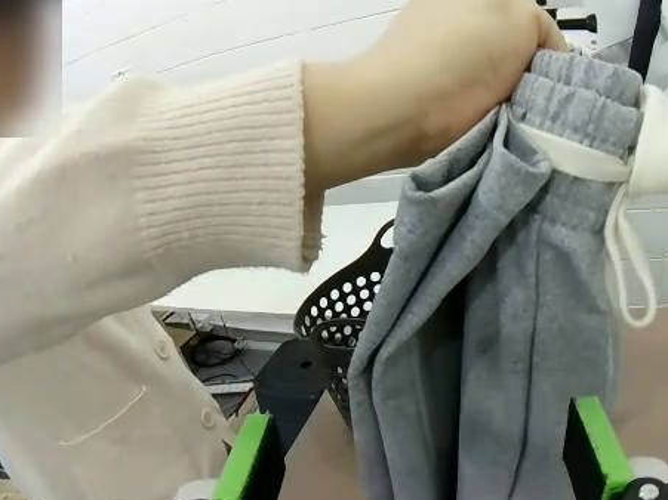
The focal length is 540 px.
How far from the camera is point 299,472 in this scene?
2.241 ft

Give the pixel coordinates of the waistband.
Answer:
(581, 105)

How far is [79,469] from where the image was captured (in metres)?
0.543

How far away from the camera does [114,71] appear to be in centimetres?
213.2

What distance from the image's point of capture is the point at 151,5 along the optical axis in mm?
1917

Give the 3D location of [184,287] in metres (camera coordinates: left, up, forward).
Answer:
(0.391, -0.099, 1.361)

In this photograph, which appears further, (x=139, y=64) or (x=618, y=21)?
(x=139, y=64)

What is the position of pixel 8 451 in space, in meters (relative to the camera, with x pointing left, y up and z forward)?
(0.392, -0.240, 0.526)

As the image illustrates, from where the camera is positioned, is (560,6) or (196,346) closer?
(560,6)

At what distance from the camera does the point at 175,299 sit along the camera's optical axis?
4.366 feet

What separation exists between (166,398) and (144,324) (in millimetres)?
96

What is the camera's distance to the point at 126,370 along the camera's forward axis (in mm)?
583

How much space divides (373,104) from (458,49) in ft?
0.147

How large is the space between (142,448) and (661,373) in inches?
27.81

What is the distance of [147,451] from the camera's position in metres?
0.592

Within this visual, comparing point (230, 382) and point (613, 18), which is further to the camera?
point (230, 382)

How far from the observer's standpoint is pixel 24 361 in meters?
0.500

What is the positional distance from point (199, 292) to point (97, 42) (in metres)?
1.462
